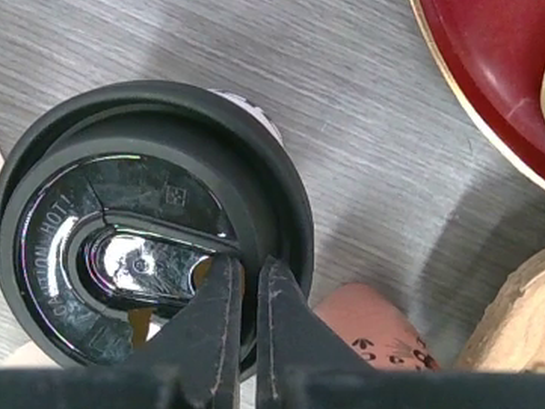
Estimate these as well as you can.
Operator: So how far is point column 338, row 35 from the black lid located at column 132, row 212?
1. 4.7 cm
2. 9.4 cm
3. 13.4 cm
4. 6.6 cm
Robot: 3.
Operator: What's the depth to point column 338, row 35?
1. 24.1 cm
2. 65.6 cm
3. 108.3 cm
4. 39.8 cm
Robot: 1.
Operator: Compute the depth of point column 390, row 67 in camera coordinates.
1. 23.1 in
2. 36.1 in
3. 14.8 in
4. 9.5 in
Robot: 4.
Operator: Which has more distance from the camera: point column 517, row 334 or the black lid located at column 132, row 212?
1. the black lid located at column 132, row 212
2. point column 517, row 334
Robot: 2.
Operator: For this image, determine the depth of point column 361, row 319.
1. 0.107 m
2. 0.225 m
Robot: 2.
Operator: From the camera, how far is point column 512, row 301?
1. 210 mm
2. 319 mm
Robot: 1.
